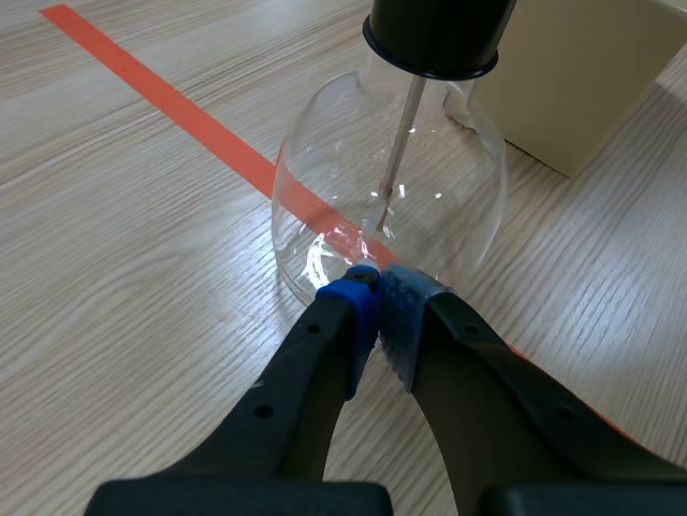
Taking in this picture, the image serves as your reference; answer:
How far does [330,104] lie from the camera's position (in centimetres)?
13.7

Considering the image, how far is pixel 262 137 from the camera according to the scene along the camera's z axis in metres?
0.258

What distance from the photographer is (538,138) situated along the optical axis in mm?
267

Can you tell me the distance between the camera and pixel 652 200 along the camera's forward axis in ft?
0.881

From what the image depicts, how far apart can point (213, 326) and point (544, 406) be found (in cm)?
15.1

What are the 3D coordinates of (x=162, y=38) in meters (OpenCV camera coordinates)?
(-0.135, -0.167, 0.306)

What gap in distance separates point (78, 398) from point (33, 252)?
8.0 centimetres

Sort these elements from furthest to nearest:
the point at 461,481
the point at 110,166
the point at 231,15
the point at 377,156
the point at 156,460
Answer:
the point at 231,15, the point at 110,166, the point at 156,460, the point at 377,156, the point at 461,481

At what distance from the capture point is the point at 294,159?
144mm

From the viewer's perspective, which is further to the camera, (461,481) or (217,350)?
(217,350)

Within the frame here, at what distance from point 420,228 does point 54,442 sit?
15.6 cm

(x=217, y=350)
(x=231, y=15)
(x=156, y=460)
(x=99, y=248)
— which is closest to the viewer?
(x=156, y=460)

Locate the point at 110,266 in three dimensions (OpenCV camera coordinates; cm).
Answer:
(-11.2, 0.0, 19.8)

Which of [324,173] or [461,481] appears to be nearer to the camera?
[461,481]

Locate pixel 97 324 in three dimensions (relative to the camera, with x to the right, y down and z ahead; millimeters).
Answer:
(-108, 25, 182)

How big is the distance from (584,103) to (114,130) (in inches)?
10.77

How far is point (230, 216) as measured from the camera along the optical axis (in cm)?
22.3

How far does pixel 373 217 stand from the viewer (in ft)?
0.469

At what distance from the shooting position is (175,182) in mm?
231

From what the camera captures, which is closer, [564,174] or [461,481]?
[461,481]

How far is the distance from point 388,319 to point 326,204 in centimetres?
4.6

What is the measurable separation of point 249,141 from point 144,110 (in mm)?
71

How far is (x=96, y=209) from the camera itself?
21.5 centimetres
